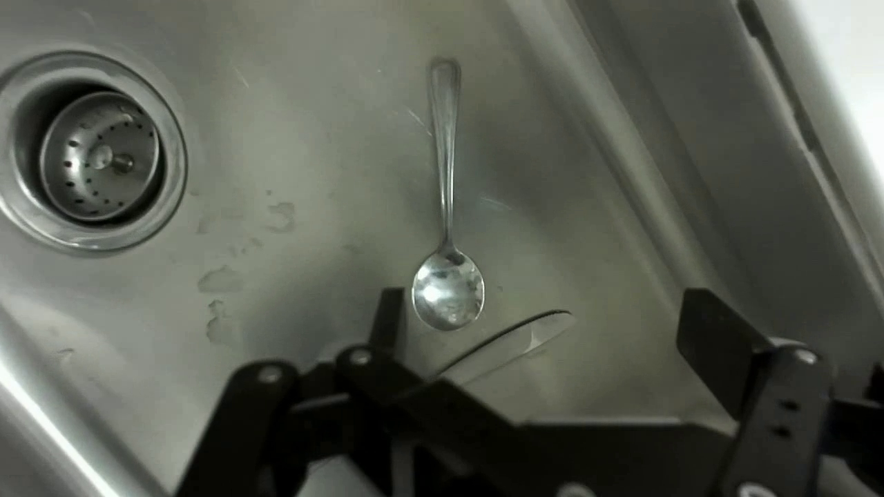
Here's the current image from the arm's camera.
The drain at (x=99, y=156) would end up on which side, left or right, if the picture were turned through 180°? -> right
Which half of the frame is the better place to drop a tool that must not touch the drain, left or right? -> right
